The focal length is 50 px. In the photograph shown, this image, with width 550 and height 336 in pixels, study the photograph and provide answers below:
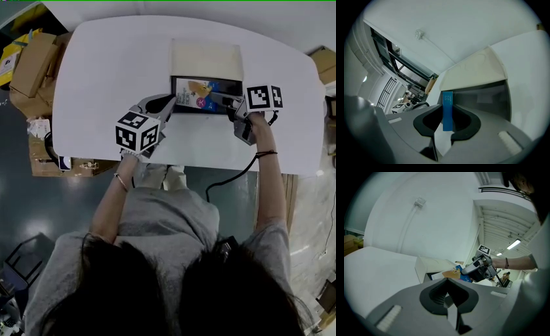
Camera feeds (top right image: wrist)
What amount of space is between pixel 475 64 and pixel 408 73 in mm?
3350

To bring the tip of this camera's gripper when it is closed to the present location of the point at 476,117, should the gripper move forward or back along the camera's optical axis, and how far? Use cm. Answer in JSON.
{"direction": "back", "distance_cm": 5.7}

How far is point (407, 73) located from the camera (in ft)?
7.843

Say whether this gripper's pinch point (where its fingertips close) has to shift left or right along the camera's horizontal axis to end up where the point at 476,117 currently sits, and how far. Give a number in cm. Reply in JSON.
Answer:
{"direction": "right", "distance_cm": 4.4}

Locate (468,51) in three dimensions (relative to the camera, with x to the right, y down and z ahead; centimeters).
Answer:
(20.0, -27.8, 39.4)

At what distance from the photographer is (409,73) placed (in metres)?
2.432

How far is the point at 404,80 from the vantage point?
2.913 metres

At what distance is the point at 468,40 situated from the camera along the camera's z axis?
31.4 cm

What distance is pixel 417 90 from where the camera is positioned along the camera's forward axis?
8.976 ft

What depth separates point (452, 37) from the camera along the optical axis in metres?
0.334

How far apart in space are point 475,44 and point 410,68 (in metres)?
1.773

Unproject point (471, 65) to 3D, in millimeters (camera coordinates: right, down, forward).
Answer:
(82, -53, 152)

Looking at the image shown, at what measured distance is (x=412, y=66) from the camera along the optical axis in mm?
1343

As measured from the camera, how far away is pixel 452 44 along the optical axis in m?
0.379

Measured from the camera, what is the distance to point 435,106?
91 mm

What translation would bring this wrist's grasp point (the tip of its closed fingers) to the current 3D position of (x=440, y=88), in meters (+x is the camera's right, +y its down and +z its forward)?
(-0.028, -0.017, 0.133)

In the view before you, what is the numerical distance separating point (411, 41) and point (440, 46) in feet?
1.257

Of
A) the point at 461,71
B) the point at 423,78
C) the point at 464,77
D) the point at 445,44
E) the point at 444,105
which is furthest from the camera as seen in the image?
the point at 423,78

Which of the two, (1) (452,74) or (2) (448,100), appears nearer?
(2) (448,100)

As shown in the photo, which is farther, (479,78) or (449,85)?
(449,85)

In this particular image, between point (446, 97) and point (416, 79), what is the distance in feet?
10.353

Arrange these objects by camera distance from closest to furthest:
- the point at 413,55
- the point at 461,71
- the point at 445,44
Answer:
1. the point at 461,71
2. the point at 445,44
3. the point at 413,55

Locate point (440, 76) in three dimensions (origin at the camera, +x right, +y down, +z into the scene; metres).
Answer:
(-0.101, -0.067, 0.663)

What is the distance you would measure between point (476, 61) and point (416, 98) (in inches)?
176.15

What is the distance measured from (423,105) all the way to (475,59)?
0.862 ft

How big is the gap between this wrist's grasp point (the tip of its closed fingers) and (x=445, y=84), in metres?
0.130

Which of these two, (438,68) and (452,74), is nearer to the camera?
(452,74)
